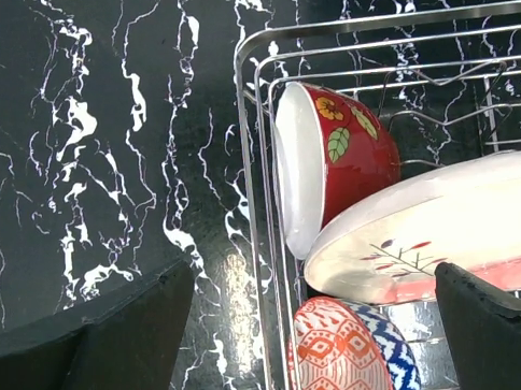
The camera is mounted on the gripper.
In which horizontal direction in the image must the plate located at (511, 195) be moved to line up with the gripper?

Left.

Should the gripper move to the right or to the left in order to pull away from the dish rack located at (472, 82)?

Left.

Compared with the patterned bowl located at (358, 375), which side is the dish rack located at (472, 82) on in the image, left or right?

Right.

